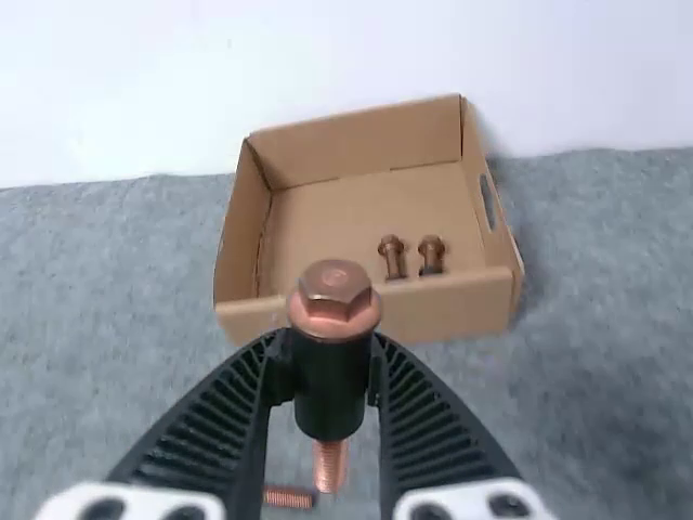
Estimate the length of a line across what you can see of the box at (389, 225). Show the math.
Physical size ≈ 19.7 cm
Endpoints: (219, 251), (502, 209)
Apparent size = √((502 − 219)² + (251 − 209)²) = 286 px
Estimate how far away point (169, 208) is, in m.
0.48
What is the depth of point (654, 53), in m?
0.36
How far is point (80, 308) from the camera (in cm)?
41.9
